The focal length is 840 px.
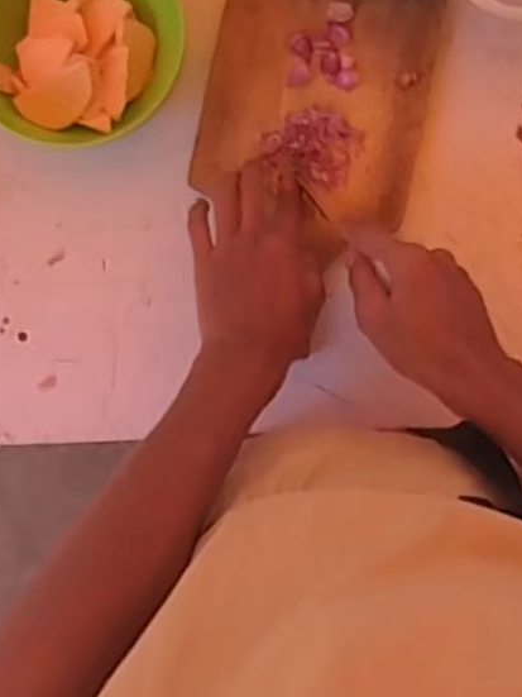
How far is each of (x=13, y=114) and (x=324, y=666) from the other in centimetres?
44.4

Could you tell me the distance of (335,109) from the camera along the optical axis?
1.992 ft

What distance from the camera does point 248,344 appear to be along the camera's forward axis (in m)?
0.52

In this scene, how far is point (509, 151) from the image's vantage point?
617mm

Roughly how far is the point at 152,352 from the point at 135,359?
13 millimetres

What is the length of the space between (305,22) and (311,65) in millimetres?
34

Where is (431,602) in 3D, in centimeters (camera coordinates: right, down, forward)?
(6.4, 9.4, 32.2)

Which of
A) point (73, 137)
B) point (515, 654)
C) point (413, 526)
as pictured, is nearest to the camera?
point (515, 654)

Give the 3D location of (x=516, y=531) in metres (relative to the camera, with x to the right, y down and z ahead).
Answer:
(0.117, 0.083, 0.390)

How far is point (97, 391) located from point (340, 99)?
0.927 ft

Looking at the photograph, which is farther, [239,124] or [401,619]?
[239,124]

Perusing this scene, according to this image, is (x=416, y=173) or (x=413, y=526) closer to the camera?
(x=413, y=526)

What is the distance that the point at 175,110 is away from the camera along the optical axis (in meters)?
0.61

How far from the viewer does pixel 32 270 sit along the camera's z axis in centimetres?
63.2

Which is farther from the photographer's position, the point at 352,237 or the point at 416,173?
the point at 416,173

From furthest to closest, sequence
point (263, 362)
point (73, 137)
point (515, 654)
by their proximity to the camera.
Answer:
point (73, 137), point (263, 362), point (515, 654)

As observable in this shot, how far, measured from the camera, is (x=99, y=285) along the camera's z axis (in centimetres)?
63.4

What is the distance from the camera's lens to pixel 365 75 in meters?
0.60

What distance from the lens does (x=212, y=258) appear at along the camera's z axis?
1.831 feet

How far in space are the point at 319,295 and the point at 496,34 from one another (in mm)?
254

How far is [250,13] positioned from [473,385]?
331 millimetres

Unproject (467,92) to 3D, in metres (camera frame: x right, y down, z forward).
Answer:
(0.157, -0.194, 0.615)

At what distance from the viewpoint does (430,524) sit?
0.39 m
